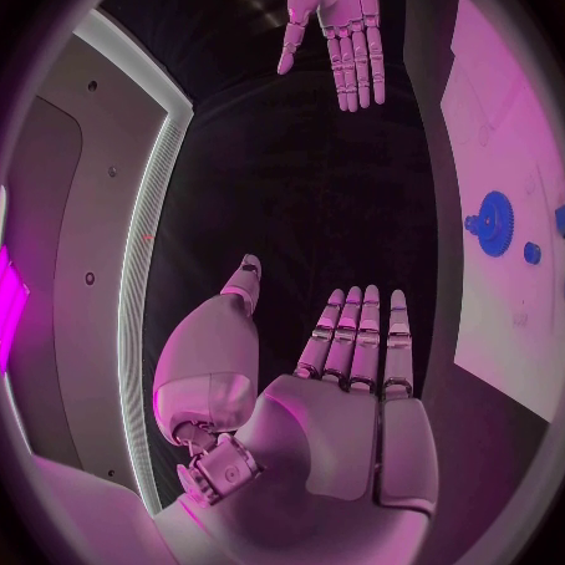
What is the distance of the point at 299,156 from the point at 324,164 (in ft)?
0.432

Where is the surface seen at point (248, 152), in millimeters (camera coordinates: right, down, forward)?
(-194, -581, 830)

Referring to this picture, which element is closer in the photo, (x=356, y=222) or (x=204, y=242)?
(x=356, y=222)

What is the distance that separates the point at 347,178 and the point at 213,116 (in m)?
1.171

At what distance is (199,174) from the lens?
0.988m

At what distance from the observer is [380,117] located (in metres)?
0.564

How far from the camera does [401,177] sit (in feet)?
1.694

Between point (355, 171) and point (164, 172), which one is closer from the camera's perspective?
point (355, 171)

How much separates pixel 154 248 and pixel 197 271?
61.7 centimetres

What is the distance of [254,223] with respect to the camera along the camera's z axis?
760 millimetres

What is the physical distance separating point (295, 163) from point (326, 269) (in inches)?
16.85

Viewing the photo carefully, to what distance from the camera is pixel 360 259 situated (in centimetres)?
55.8

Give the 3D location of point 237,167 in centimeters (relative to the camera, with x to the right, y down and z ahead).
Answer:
(-25.8, -51.8, 85.1)

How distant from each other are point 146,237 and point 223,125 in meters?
0.907

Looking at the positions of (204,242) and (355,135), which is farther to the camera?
(204,242)

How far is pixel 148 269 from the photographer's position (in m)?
1.117

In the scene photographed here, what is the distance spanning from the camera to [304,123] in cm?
71.1

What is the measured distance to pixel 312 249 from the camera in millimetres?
630

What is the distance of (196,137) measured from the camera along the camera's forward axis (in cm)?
109.3

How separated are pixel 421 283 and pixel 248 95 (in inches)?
53.34

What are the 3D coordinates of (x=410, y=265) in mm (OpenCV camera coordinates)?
(433, -45, 476)
